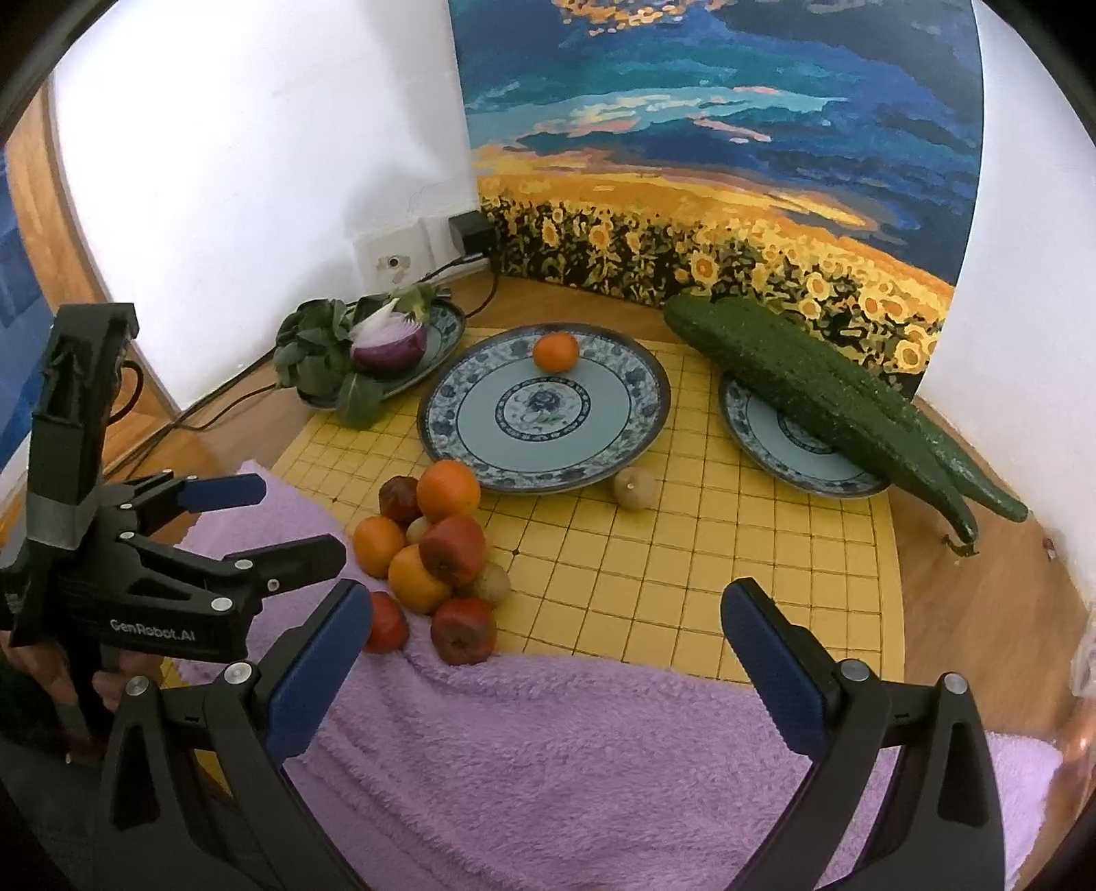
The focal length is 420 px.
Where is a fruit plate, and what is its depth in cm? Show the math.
Location: (531, 431)
Edges: (419, 414), (669, 404)
Apparent span = sqrt((669 - 419)^2 + (414 - 404)^2) = 250 px
True span: about 17.5 cm
Depth = focal length * true span / apparent span = 420 * 17.5 / 250 = 29.4 cm
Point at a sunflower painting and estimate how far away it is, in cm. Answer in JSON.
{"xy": [789, 155], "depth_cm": 21.5}
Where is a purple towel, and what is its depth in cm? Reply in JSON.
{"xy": [507, 772], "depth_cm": 14.4}
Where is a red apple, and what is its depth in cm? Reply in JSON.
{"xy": [462, 629], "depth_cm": 17.5}
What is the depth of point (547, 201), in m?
0.382
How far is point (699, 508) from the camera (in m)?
0.235
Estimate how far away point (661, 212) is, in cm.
32.0
